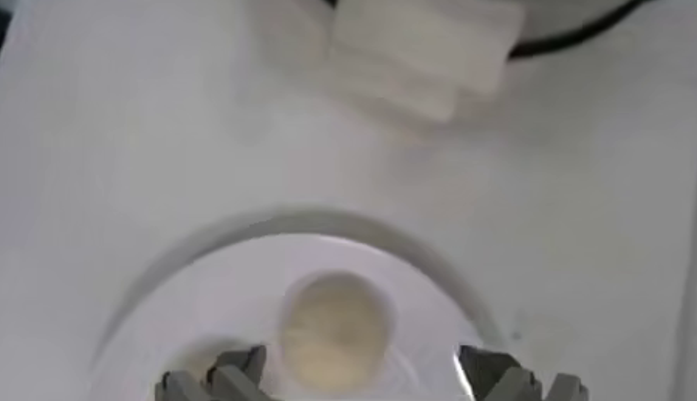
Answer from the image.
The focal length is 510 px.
Need depth of the spot at pixel (13, 208) from the camera. Give it in millimetres.
357 mm

Need depth of the spot at pixel (112, 56) from the camera. Give it in millimetres.
388 mm

Need depth of the spot at pixel (183, 282) from the camera. Give it in millimetres.
344 mm

Need depth of the spot at pixel (691, 239) from the camera. Give it in millimetres.
424 mm

